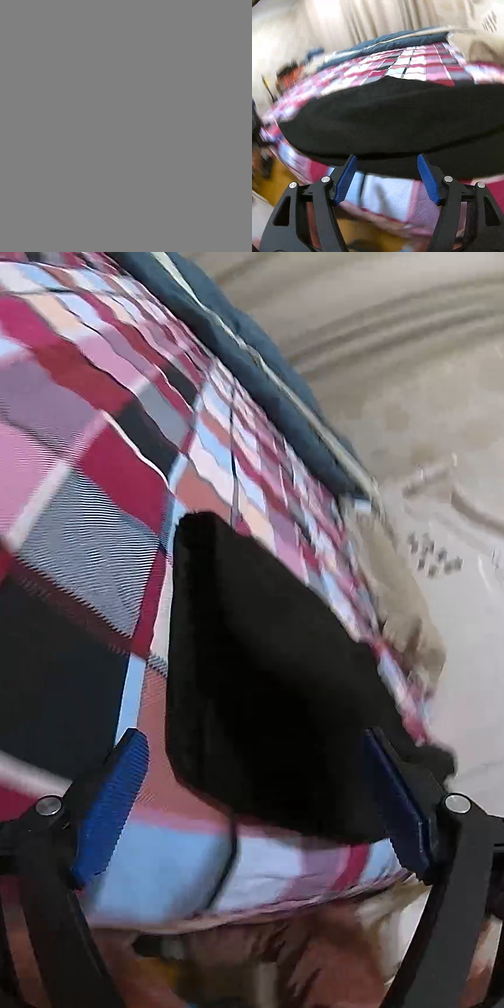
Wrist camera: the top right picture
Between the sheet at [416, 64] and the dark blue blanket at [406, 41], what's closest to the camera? sheet
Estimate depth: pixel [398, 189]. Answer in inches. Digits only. 4.7
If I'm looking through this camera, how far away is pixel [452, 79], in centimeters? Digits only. 23.7
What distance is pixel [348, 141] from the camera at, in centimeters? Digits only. 18.1
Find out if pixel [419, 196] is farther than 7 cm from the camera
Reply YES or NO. YES
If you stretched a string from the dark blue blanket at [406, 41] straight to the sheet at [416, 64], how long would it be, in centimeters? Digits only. 50.0
